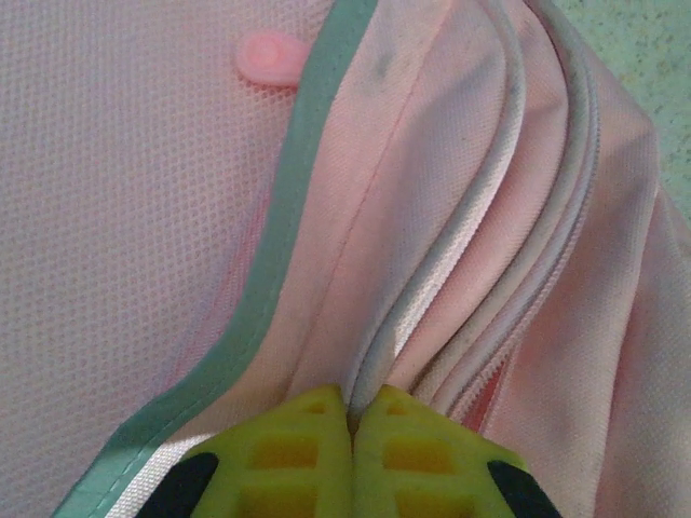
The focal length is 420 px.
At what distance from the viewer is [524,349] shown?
10.9cm

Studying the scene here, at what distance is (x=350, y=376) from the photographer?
0.087 m

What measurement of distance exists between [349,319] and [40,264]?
6.8 centimetres

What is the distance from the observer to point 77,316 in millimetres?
89

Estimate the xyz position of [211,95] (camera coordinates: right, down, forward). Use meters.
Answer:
(-0.034, -0.041, 0.106)

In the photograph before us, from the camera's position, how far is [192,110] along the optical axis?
10.4 cm

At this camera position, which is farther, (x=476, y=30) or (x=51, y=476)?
(x=476, y=30)

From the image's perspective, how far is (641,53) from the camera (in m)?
0.195

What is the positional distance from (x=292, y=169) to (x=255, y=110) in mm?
22

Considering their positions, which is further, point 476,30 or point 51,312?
point 476,30

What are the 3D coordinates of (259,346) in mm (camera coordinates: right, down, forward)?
(-19, 20, 93)

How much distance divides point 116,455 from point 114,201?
5.5 cm

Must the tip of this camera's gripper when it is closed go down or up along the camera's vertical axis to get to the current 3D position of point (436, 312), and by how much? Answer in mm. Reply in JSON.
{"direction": "up", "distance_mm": 22}

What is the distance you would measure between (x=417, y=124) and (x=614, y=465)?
0.309ft

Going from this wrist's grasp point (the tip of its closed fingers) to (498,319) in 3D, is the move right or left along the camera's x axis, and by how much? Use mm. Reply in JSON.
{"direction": "right", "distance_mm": 35}

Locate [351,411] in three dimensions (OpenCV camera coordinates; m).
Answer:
(0.001, 0.029, 0.079)

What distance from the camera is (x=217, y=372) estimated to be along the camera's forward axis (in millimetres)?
90

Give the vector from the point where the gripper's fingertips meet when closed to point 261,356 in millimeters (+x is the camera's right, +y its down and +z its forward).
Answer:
(-20, -12, 0)

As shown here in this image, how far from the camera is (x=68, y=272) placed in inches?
3.56

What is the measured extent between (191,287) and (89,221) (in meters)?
0.027

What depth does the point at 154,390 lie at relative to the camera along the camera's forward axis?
91mm

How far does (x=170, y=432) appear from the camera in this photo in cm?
8.7

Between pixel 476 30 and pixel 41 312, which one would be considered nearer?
pixel 41 312

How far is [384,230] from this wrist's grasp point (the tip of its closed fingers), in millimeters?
42

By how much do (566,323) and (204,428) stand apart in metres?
0.092
